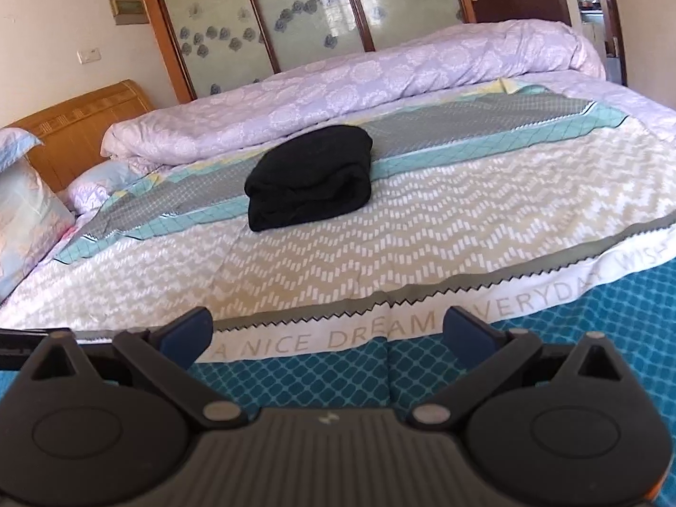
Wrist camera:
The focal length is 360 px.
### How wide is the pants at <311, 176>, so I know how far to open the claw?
about 0.168 meters

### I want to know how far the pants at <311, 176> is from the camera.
about 0.458 meters

